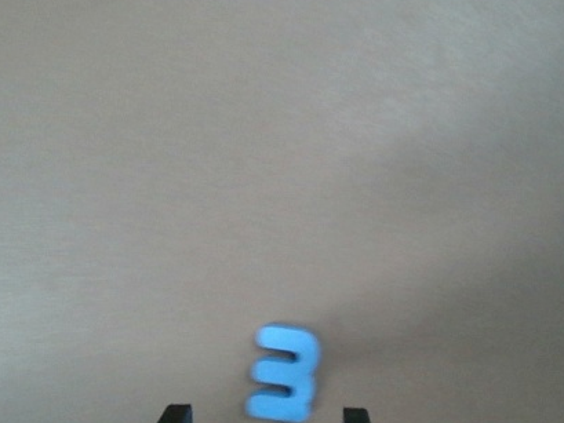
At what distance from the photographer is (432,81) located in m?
0.218

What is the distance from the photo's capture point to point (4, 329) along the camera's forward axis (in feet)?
0.704

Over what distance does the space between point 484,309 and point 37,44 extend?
0.209 m

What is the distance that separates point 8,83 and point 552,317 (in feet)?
0.785

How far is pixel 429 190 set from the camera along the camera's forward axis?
21.6 cm

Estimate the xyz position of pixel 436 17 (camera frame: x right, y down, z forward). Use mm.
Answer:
(62, -78, 219)

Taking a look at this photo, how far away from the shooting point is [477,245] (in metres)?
0.215

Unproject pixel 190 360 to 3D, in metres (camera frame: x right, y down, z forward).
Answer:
(-0.037, 0.060, 0.214)

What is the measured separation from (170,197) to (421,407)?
133mm

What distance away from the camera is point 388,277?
8.46 inches

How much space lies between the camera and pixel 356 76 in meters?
0.218

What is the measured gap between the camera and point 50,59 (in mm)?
218

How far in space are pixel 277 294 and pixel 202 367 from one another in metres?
0.043

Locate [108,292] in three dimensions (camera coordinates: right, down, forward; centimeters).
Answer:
(-7.0, 3.3, 21.5)

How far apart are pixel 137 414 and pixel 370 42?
0.582ft

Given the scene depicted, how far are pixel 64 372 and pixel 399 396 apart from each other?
13.7 cm

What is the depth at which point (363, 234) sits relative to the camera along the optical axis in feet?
0.707

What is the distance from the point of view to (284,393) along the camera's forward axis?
0.693 ft
